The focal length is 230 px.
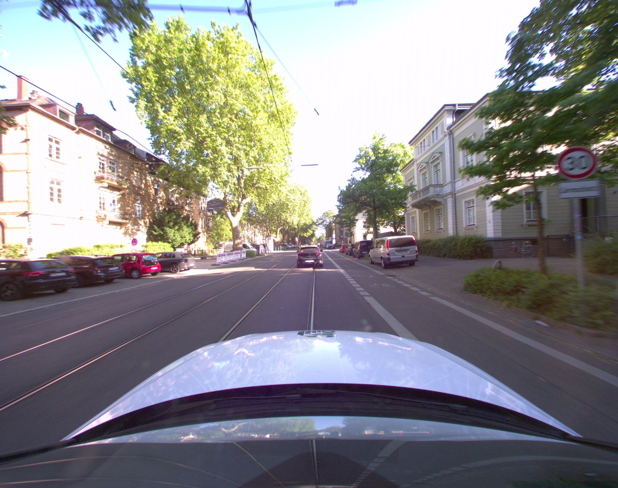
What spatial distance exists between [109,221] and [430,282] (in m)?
31.0

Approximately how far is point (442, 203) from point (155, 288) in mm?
20379

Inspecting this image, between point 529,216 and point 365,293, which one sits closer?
point 365,293

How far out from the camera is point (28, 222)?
15.6m

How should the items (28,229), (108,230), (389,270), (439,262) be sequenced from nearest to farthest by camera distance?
(389,270) → (439,262) → (28,229) → (108,230)

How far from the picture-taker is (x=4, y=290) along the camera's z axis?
8043 millimetres

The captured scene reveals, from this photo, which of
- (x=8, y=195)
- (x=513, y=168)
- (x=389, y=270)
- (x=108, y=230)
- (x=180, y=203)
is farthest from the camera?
(x=180, y=203)

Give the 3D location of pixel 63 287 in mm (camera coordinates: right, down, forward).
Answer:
(-9822, 1731, 9074)

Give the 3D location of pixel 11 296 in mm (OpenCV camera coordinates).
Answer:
(-10611, 1879, 8137)

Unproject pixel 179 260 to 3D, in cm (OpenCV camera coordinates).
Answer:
(-941, 127, 1623)

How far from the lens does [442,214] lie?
19.4 m

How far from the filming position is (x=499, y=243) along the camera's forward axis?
1397 centimetres

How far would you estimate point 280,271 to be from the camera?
516 inches

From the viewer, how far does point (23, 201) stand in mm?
18474

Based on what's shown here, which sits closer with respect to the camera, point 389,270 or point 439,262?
point 389,270

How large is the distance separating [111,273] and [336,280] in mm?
10905

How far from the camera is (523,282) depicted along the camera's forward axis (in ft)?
17.7

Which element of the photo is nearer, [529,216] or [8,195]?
[529,216]

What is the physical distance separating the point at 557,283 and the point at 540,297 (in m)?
0.58

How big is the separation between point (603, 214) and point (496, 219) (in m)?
6.34

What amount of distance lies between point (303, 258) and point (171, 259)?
31.2 feet

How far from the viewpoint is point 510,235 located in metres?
14.0

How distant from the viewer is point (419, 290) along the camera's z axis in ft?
24.3
